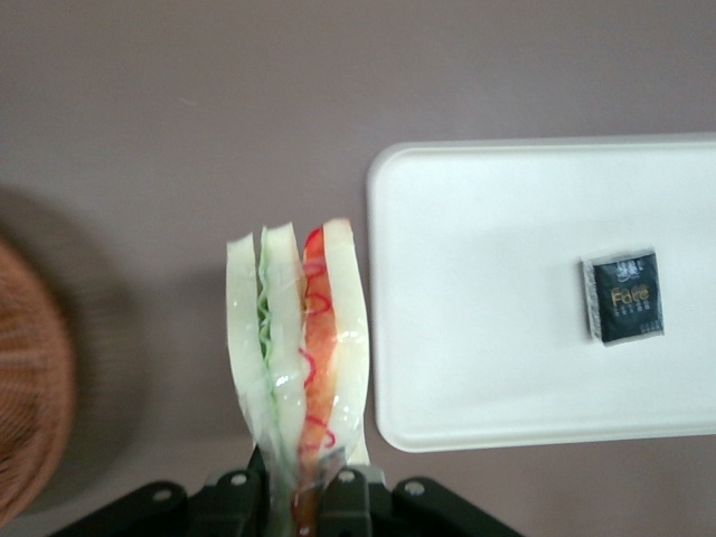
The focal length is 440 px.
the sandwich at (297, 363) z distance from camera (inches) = 5.0
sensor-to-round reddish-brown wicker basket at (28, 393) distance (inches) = 14.0
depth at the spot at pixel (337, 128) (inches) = 14.2
